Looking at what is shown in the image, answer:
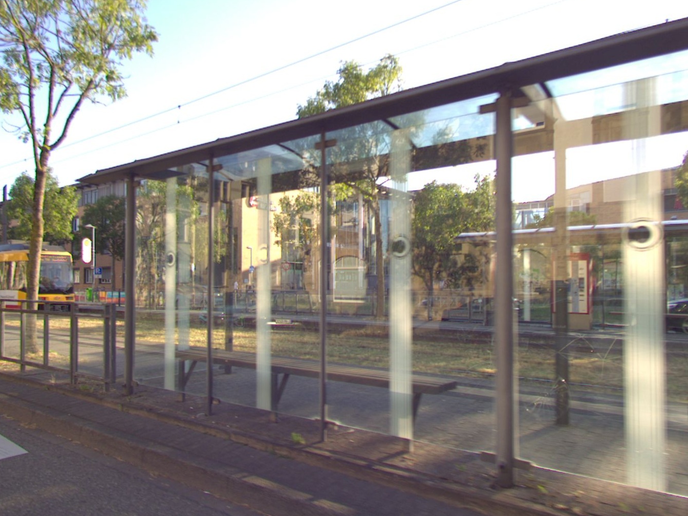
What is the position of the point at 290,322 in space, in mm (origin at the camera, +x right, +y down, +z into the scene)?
(-1722, 1998, 16222)

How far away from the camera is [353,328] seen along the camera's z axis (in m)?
14.7

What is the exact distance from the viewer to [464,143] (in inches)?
192

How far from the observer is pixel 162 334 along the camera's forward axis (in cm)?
1531

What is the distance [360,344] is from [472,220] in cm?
1514

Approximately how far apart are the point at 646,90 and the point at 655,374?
717cm

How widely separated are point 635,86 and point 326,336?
41.1 feet

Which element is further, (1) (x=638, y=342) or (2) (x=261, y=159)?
(2) (x=261, y=159)

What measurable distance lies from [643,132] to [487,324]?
11.9 meters

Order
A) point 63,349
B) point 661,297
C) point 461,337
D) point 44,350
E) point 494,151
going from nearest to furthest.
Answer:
point 661,297
point 494,151
point 44,350
point 63,349
point 461,337

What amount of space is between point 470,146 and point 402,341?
9061 millimetres

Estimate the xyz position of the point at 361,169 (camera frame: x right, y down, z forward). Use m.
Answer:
(0.18, -0.91, 5.43)

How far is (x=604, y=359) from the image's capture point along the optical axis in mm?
10120

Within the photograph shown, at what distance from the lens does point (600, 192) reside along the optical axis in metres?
60.4

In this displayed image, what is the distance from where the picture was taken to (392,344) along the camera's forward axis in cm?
1254

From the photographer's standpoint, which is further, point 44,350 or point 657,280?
point 44,350

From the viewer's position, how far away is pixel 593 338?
11229 mm

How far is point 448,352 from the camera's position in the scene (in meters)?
11.3

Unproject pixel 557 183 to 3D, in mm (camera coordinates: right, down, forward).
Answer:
(1717, -585, 4225)

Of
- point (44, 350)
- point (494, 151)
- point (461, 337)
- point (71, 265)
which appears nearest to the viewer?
point (494, 151)

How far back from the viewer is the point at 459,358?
33.5 ft

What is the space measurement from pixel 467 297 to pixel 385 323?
2656mm

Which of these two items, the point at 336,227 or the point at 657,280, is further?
the point at 336,227
